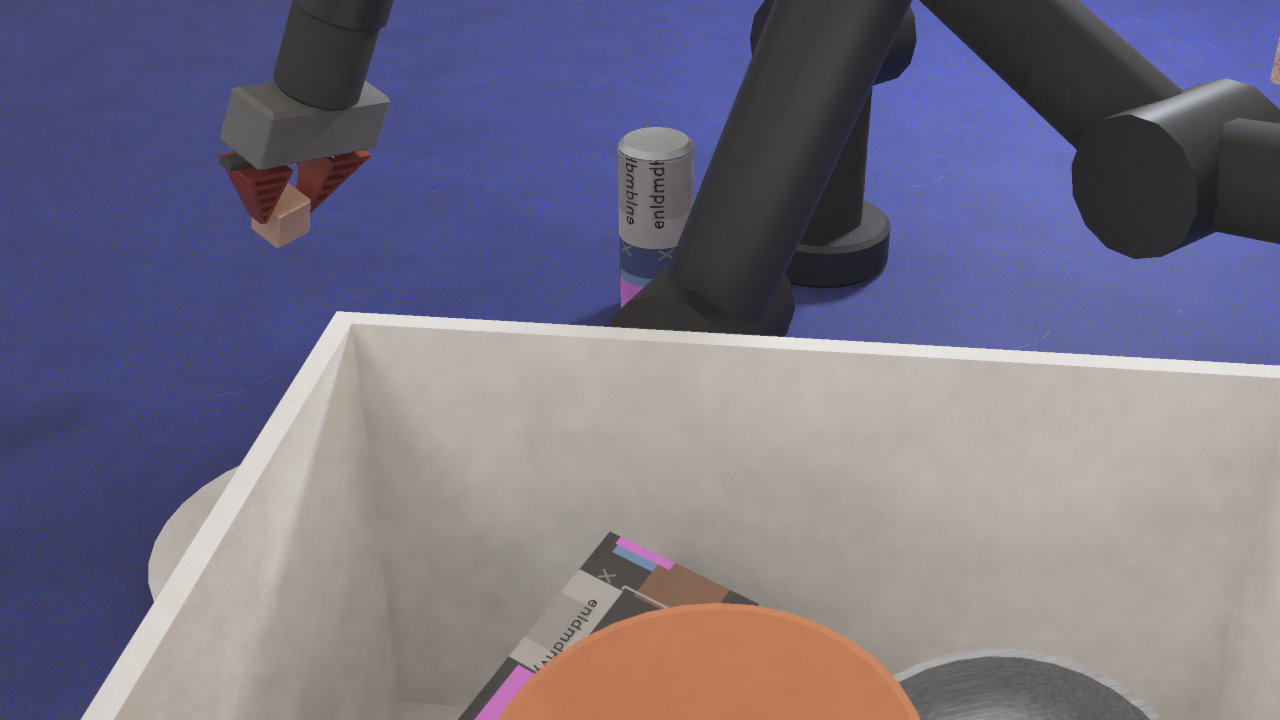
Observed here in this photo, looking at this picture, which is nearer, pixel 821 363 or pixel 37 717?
pixel 821 363

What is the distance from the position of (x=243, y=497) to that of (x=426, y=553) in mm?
174

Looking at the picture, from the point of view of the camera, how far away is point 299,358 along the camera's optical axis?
1011 mm

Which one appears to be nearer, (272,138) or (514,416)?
(514,416)

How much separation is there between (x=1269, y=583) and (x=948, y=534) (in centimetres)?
12.8

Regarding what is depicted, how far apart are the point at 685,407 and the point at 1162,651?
24.2 cm

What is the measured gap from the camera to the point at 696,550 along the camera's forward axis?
648mm

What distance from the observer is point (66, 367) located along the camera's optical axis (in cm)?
100.3

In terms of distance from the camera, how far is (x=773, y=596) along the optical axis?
2.151 ft

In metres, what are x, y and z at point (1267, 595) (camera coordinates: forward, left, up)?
(0.584, -0.254, -0.095)

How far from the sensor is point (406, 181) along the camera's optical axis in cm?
126.6

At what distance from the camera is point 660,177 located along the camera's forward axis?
3.225ft

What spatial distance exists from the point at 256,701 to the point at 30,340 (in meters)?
0.606

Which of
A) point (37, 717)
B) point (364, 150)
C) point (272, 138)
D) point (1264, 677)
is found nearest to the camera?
point (1264, 677)

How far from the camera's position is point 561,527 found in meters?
0.651

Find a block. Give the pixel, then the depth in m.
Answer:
(286, 218), 0.957 m

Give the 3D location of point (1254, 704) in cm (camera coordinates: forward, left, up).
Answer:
(59.2, -25.2, -14.1)

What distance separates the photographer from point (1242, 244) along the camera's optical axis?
114.9 cm
